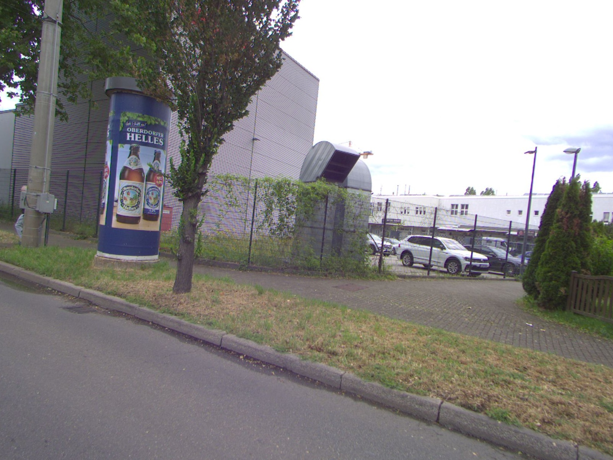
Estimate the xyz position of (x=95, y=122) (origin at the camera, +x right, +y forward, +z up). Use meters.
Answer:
(-11.31, 20.23, 5.52)

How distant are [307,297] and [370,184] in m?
7.10

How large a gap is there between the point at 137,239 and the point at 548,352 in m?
8.30

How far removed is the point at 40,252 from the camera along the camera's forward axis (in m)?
9.52

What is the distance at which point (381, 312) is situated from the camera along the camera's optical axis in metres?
7.76

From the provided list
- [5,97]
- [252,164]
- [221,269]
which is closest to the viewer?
[221,269]

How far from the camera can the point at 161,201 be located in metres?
9.12

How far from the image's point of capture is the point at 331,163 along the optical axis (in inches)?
497

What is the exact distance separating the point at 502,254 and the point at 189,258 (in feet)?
49.3

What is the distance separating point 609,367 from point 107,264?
9.25 meters

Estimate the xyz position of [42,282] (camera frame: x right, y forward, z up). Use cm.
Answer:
(-524, 743, -100)

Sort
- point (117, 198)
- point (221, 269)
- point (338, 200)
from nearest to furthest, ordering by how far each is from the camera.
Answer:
point (117, 198), point (221, 269), point (338, 200)

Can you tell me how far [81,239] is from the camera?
48.4 feet

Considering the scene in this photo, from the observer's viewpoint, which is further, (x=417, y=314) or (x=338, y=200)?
(x=338, y=200)

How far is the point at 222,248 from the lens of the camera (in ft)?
41.5

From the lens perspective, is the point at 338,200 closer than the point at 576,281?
No

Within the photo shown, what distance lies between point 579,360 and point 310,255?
7.46 m

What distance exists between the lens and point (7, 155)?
2672cm

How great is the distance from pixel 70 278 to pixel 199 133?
389 centimetres

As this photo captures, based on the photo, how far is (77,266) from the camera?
8.35m

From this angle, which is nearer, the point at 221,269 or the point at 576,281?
the point at 576,281

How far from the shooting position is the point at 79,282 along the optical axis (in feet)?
23.3

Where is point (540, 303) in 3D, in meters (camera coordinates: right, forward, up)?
(6.47, 10.52, -1.97)
